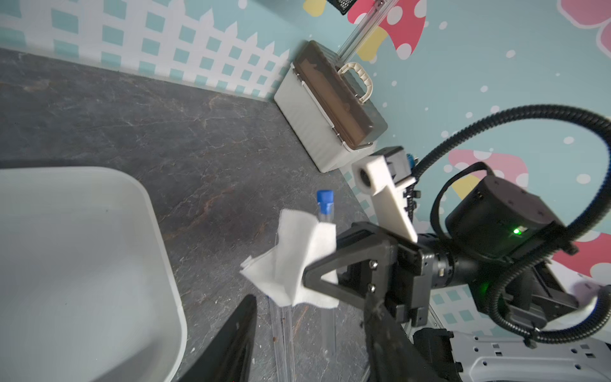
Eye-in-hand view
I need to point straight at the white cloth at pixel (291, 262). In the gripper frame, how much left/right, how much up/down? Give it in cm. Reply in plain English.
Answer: The in-plane displacement from the gripper axis to the white cloth at pixel (291, 262) amounts to 1.5 cm left and 5.8 cm down.
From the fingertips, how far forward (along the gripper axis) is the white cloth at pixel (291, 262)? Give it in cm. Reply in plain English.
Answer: The approach depth from the fingertips to the white cloth at pixel (291, 262) is about 8.2 cm.
